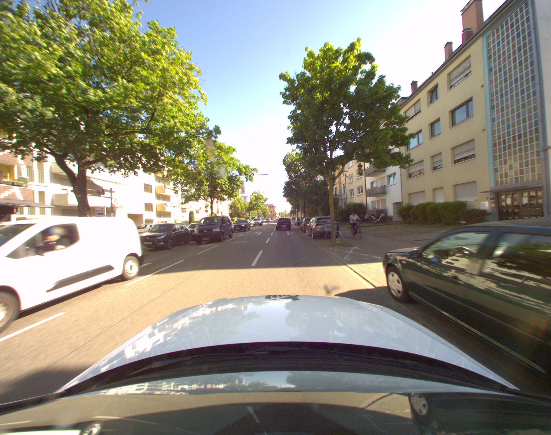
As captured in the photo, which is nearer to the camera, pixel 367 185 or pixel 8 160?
pixel 8 160

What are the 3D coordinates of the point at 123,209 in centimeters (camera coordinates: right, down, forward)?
(-1903, -77, 2514)

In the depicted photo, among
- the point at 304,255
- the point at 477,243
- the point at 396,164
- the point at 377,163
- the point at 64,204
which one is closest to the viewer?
the point at 477,243

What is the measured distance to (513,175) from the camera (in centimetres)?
1143

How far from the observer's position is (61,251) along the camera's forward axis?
12.9 feet

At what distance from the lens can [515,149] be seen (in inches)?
442

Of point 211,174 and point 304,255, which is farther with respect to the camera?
point 211,174

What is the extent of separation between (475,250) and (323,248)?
7.87m

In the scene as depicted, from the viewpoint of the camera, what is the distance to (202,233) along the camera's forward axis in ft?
46.9

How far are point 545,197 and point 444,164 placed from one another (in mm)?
6850

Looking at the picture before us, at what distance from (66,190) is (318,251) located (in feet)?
77.1

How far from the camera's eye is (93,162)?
8862 mm

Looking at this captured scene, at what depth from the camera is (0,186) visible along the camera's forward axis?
13.1 meters

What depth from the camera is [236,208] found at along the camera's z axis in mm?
39627

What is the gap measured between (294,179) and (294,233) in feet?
28.6

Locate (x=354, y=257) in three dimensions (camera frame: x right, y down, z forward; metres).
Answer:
(2.72, 1.47, 7.44)

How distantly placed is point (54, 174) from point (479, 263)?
26.6 metres

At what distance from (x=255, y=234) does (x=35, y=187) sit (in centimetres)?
1766

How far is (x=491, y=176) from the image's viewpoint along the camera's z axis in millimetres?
12651

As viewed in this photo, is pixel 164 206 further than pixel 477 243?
Yes

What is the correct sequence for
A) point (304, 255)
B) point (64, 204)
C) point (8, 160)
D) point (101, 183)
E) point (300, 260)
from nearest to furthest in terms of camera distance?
point (300, 260), point (304, 255), point (8, 160), point (64, 204), point (101, 183)

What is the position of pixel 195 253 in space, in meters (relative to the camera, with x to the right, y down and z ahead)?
(-4.04, 1.75, 9.97)

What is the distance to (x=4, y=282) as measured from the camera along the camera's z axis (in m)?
3.12
